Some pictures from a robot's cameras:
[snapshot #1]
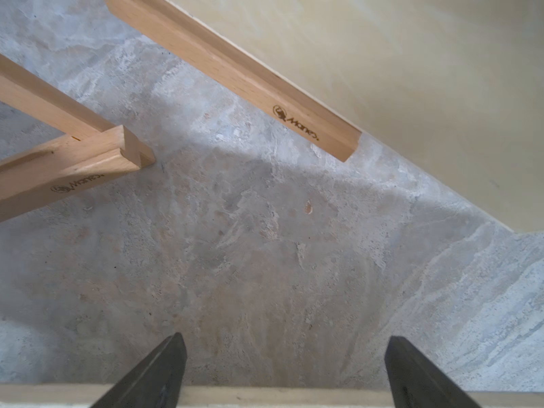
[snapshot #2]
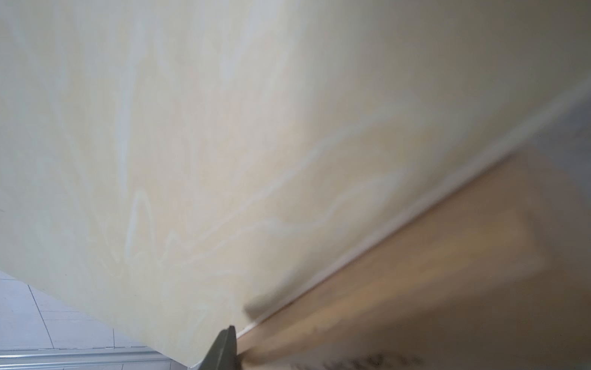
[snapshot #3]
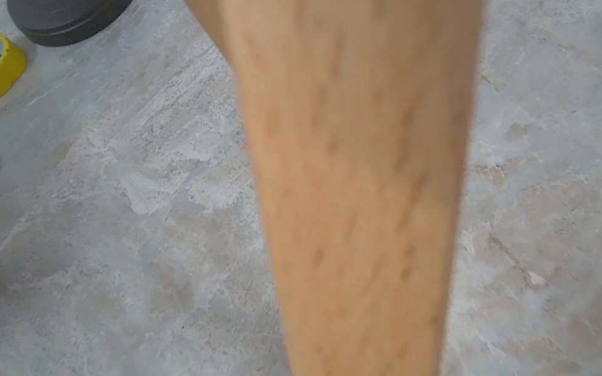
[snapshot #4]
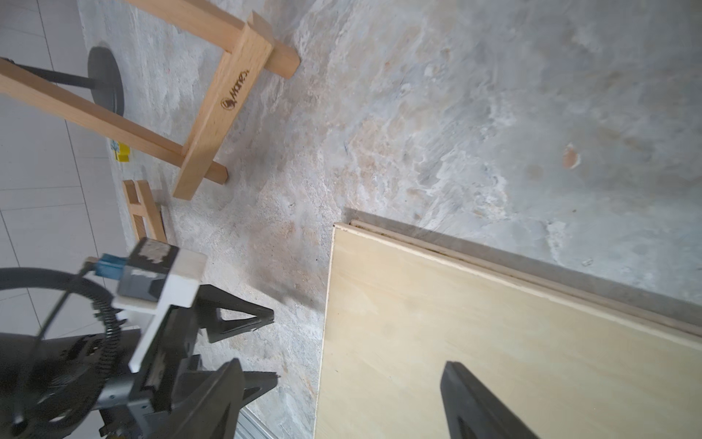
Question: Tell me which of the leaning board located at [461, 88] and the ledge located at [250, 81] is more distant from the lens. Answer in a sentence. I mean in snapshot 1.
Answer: My answer is the ledge.

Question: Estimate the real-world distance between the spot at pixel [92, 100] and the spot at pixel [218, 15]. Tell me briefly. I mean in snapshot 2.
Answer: Close to 3.5 cm.

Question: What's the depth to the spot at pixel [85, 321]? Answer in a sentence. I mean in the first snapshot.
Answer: The camera is 24.2 cm from the spot at pixel [85, 321].

